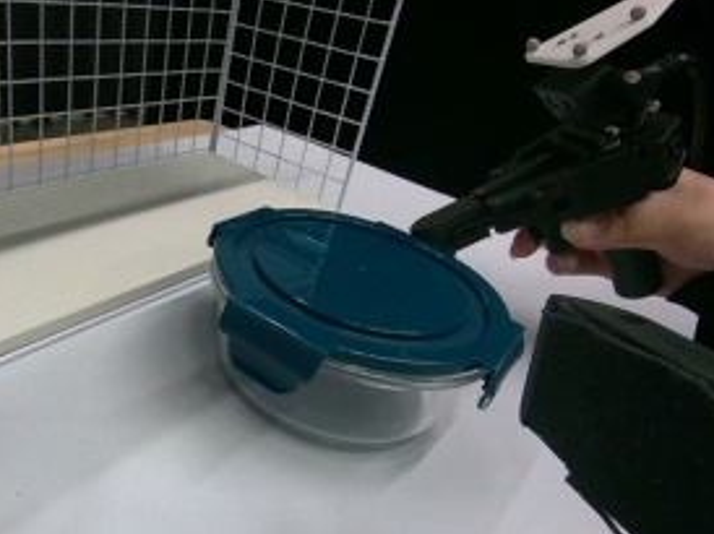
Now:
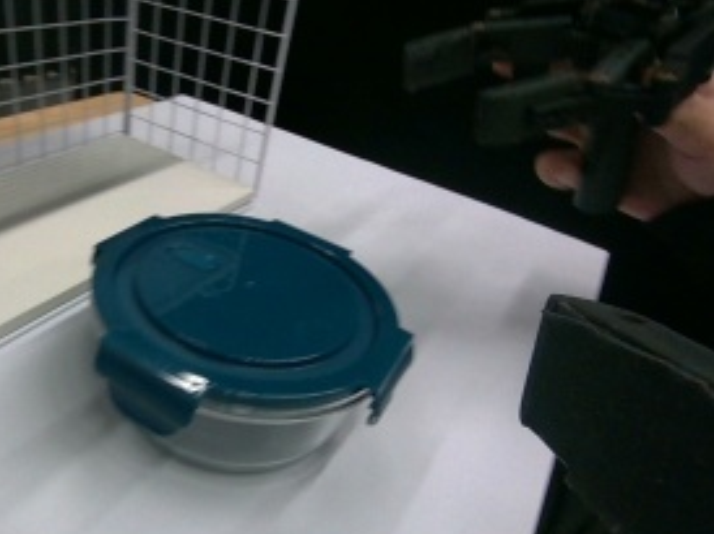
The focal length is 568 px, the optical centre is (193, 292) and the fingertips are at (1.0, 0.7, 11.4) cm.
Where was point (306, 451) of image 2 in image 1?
[410, 433]
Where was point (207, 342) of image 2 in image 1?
[328, 311]
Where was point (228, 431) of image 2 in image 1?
[345, 392]
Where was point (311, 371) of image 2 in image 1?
[427, 345]
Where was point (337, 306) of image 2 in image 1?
[446, 294]
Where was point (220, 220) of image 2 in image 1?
[327, 216]
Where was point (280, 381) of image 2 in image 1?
[399, 349]
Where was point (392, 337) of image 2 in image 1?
[504, 326]
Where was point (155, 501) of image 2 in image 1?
[259, 464]
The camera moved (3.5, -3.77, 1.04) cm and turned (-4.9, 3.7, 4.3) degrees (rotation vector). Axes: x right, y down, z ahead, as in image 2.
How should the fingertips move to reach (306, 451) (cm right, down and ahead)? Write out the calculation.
Same point in image 1: (410, 433)
Lens distortion: small
Without the rotation = (410, 433) rotated by (4.9, -3.7, -4.3) degrees = (374, 365)
Shift in y = 365 - 451 = -86 px
Pixels from centre = 365 - 292 = 73 px
Depth = (focal length · move down - pixels from centre · move ahead) / shift = (568 · (-3.77) - 73 · 1.04) / (-86) = (-2141.36 - 75.92) / (-86) = -2217.28 / (-86) = 25.8 cm
Right of the camera = (x - centre x) · depth / focal length = (306 - 193) · 25.8 / 568 = 5.1 cm
Down from the camera = (y - centre y) · depth / focal length = (451 - 292) · 25.8 / 568 = 7.2 cm
Offset = (right, down, depth) - fingertips = (5.1, 7.2, 25.8) - (1.0, 0.7, 11.4) = (4.1, 6.5, 14.4) cm
Is that point where the fingertips would close? no
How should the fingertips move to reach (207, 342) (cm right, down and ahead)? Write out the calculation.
Same point in image 1: (328, 311)
Lens distortion: small
Without the rotation = (328, 311) rotated by (4.9, -3.7, -4.3) degrees = (289, 254)
Shift in y = 254 - 342 = -88 px
Pixels from centre = 254 - 292 = -38 px
Depth = (focal length · move down - pixels from centre · move ahead) / shift = (568 · (-3.77) - (-38) · 1.04) / (-88) = (-2141.36 - (-39.52)) / (-88) = -2101.84 / (-88) = 23.9 cm
Right of the camera = (x - centre x) · depth / focal length = (207 - 193) · 23.9 / 568 = 0.6 cm
Down from the camera = (y - centre y) · depth / focal length = (342 - 292) · 23.9 / 568 = 2.1 cm
Offset = (right, down, depth) - fingertips = (0.6, 2.1, 23.9) - (1.0, 0.7, 11.4) = (-0.4, 1.4, 12.5) cm
Is that point where the fingertips would close? no
